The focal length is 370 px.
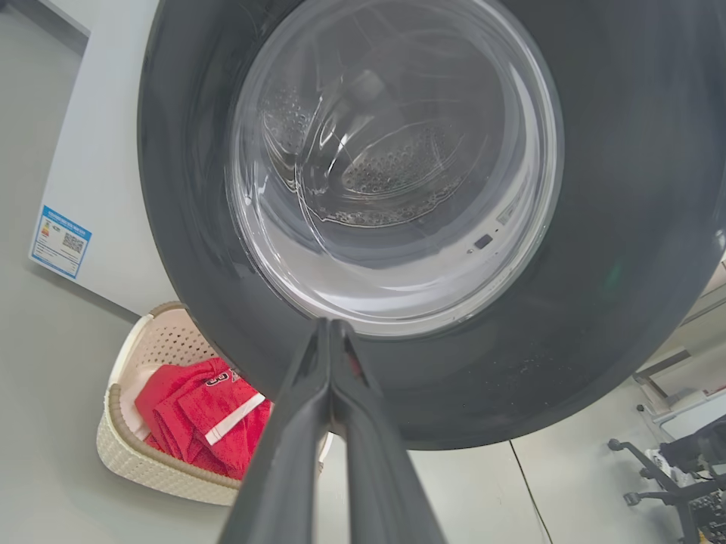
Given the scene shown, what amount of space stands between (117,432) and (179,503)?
19.5 centimetres

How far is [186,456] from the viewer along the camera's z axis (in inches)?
15.72

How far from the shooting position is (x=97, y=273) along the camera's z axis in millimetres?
443

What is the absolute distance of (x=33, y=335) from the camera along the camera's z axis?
408 mm

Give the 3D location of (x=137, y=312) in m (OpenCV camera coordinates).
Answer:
(-0.319, 0.058, 0.492)

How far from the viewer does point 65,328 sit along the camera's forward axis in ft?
1.443

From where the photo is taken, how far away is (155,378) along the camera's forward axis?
0.412 m

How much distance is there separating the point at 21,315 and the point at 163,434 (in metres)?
0.235

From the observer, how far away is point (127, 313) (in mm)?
505

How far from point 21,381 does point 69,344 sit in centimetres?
6.6

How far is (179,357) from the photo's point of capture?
448 millimetres

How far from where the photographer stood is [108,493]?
0.393m

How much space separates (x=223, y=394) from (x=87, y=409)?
17.4 centimetres

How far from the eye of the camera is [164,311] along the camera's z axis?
41.1 cm

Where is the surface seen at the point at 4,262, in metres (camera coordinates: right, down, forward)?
(-0.463, -0.012, 0.421)

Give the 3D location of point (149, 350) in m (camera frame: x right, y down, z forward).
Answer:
(-0.253, 0.095, 0.415)
